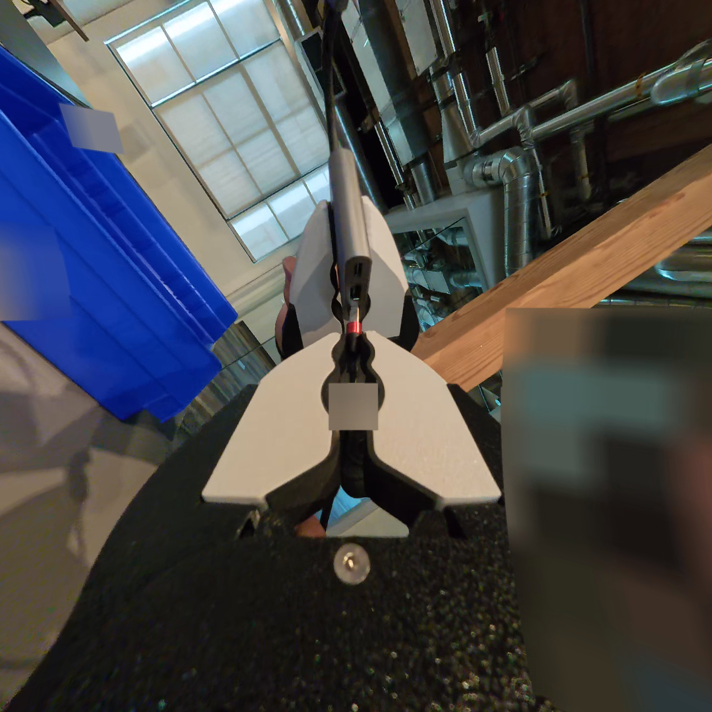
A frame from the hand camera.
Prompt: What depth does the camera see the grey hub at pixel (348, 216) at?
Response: 12.2 centimeters

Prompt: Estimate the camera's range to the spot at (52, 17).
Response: 185.7 centimeters

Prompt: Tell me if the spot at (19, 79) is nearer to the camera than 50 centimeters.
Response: Yes

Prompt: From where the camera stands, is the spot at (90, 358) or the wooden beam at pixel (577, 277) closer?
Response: The spot at (90, 358)

